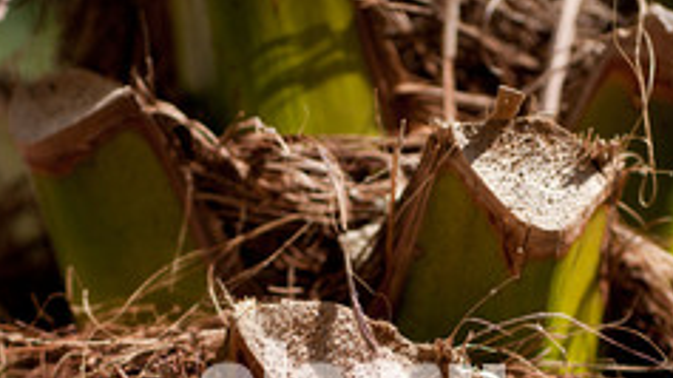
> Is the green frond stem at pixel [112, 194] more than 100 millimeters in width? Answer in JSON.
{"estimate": false}
